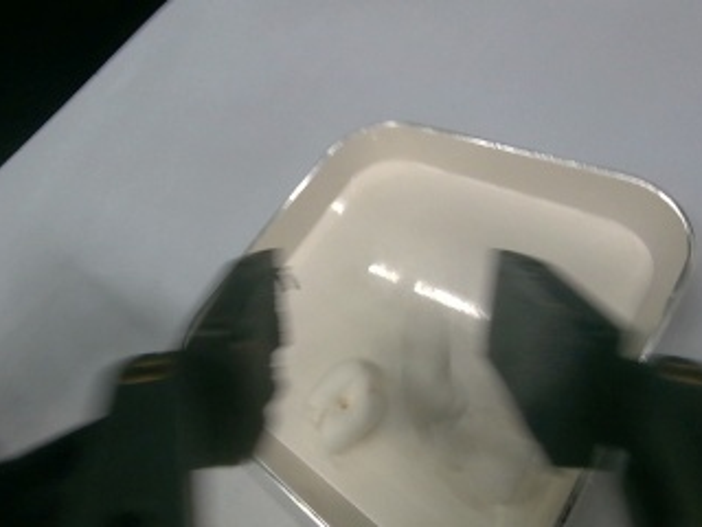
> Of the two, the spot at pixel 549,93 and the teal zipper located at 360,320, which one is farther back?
not in the image
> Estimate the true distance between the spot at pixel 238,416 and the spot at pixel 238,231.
about 0.184 m
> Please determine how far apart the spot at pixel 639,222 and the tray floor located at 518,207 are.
about 0.044 m
